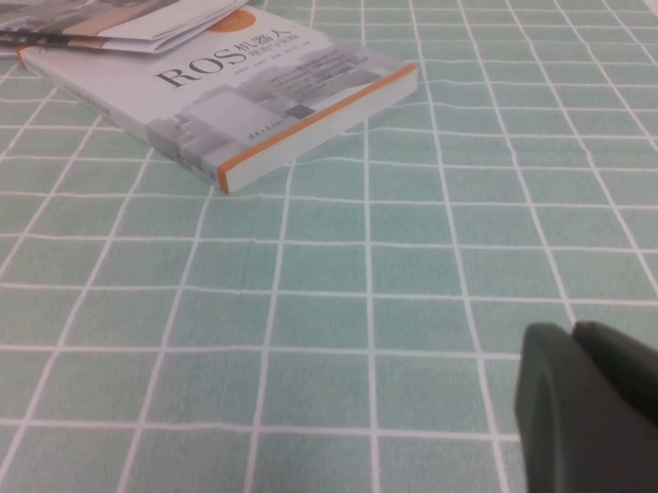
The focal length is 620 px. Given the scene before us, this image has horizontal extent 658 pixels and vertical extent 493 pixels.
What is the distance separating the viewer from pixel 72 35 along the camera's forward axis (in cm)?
48.1

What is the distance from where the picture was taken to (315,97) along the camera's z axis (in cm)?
41.8

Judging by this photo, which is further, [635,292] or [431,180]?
[431,180]

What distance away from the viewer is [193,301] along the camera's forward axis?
11.76 inches

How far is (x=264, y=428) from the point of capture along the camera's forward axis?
9.53 inches

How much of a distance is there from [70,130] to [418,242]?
0.826 ft

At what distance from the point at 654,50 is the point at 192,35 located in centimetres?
37.9

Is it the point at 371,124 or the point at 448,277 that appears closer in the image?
the point at 448,277

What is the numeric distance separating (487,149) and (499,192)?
47 mm

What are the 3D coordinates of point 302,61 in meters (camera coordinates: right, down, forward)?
(-0.013, -0.143, 0.461)

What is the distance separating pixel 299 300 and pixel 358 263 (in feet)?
0.132

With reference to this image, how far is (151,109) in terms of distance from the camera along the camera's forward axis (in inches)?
16.27

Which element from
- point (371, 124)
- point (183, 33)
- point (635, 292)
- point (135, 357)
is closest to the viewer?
point (135, 357)

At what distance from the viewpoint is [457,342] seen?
280mm

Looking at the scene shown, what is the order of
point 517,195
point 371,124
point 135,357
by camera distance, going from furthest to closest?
point 371,124
point 517,195
point 135,357

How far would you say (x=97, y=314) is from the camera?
29.1cm

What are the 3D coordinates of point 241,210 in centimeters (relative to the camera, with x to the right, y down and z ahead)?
(-4.6, -2.5, 35.5)

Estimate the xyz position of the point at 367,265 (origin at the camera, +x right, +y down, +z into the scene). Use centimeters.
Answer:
(2.4, 0.6, 32.0)

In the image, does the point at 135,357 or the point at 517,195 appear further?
the point at 517,195

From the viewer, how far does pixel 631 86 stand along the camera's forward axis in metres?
0.471

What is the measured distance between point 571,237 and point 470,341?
0.329ft

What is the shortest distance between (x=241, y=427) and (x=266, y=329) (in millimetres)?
55

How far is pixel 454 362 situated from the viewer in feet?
0.888
